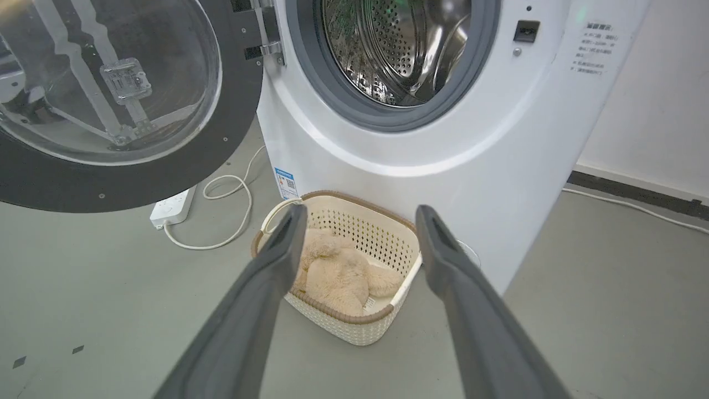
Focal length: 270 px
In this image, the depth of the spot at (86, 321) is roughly 0.567 m.
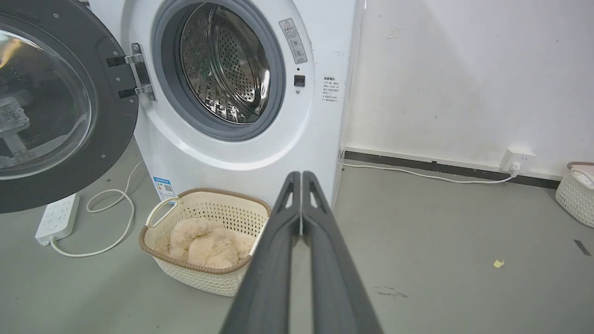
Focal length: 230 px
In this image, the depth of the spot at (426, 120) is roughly 0.935 m.
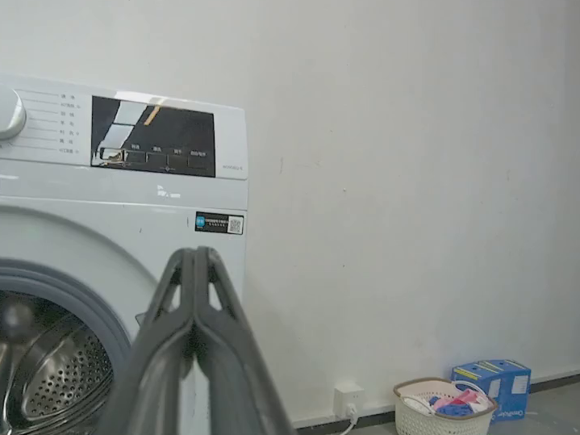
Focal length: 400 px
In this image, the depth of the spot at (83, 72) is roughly 0.901 m.
